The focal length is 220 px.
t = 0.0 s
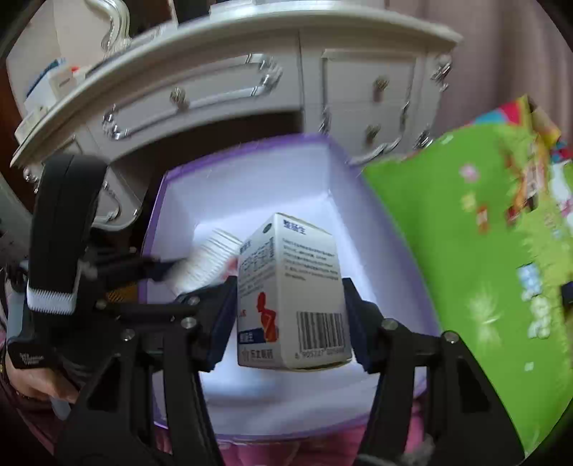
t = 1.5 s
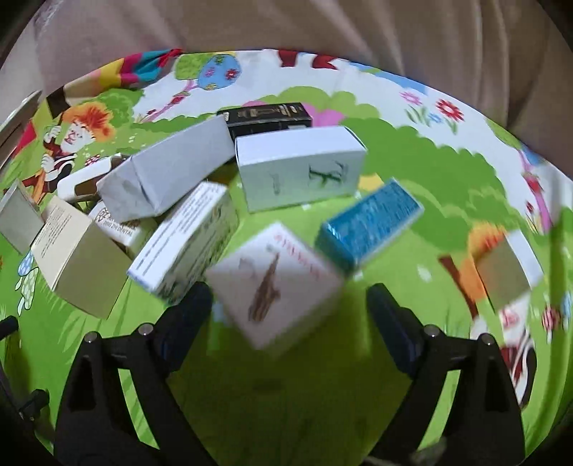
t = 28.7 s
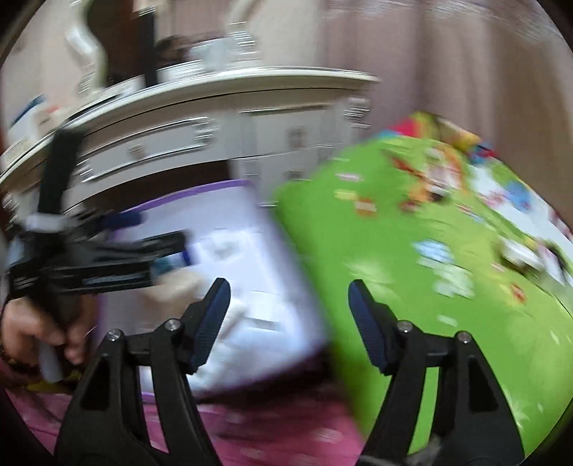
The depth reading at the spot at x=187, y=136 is 0.418 m.
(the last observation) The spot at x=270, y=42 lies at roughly 0.647 m from the camera.
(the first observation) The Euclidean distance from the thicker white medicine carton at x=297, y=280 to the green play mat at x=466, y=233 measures 0.155 m.
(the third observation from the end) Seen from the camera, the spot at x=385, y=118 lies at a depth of 0.374 m.
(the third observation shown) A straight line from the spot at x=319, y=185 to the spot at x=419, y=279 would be 0.173 m long.
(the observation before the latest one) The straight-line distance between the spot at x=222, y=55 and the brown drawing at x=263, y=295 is 0.432 m.
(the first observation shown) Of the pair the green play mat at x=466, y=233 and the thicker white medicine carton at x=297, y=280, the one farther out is the green play mat.
